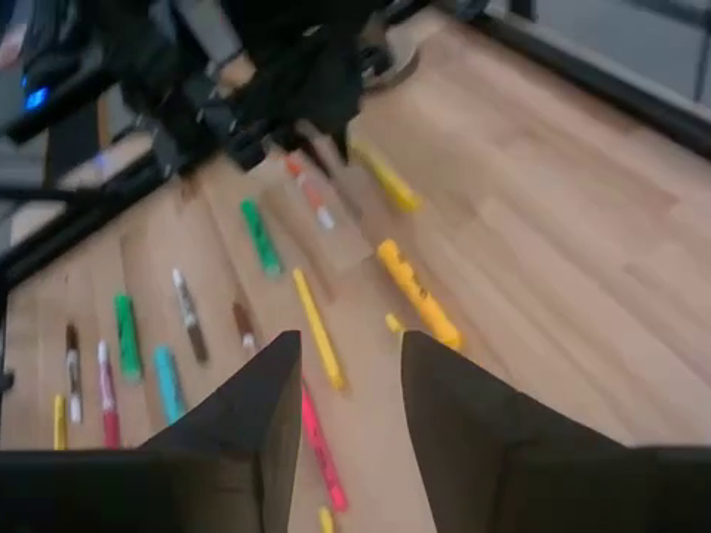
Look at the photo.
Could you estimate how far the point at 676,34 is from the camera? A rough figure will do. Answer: It's roughly 63 inches from the lens.
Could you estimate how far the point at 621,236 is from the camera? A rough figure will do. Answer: It's roughly 16 inches from the lens.
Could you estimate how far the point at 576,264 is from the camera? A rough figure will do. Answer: It's roughly 15 inches from the lens.
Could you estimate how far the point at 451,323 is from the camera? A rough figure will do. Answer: It's roughly 16 inches from the lens.
